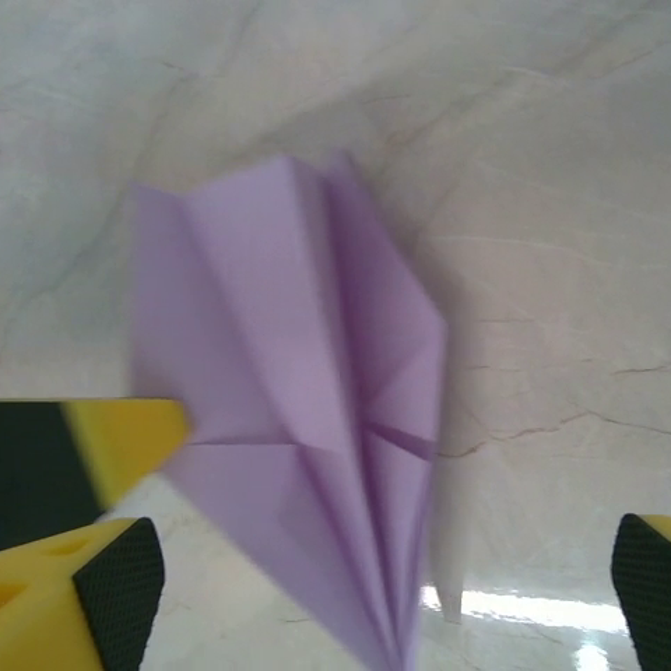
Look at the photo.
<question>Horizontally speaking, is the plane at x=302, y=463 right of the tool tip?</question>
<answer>No.</answer>
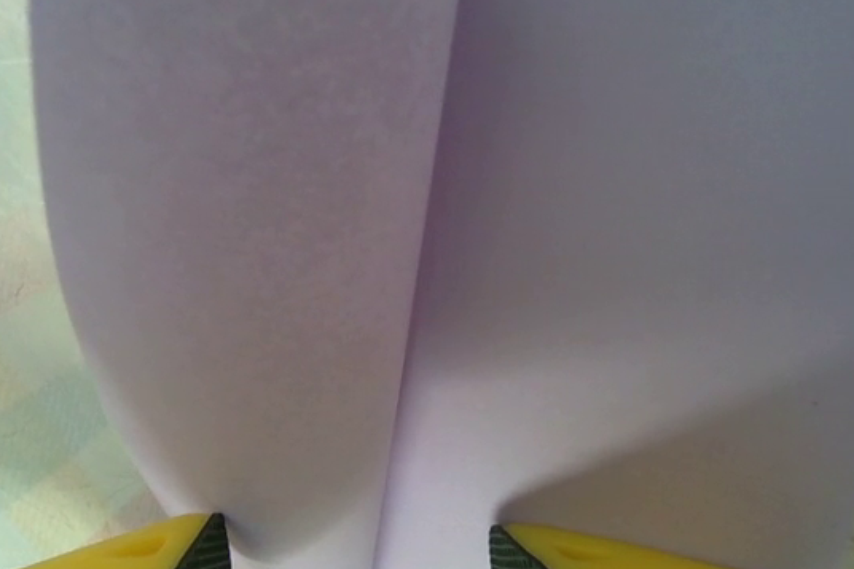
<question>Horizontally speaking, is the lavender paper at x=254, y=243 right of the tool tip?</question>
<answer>No.</answer>
